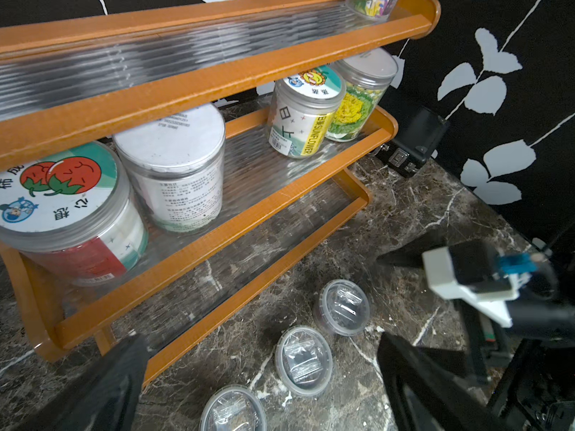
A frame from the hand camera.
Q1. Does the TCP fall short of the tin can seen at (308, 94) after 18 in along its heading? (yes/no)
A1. No.

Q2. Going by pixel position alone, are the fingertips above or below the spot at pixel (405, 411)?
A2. Above.

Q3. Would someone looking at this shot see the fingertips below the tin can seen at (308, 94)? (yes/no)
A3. Yes.

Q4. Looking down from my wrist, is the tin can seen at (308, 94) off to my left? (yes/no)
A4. No.

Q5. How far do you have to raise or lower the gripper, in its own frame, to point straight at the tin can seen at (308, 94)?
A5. Up: 2.9 in.

